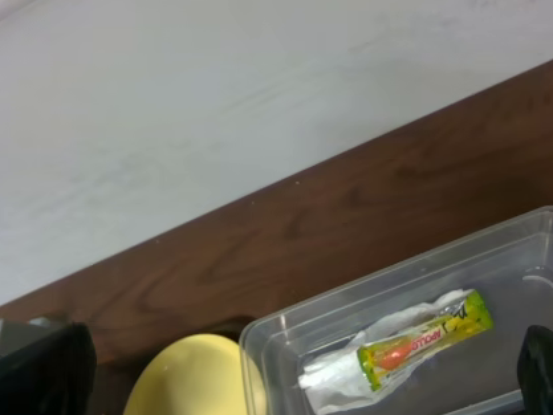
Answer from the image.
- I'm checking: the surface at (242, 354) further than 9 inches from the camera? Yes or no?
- Yes
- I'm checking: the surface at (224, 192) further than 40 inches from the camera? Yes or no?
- No
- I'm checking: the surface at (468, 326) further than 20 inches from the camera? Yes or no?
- No
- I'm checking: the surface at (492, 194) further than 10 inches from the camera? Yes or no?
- Yes
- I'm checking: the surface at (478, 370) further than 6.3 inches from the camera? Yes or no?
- Yes
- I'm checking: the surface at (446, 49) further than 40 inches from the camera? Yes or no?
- No
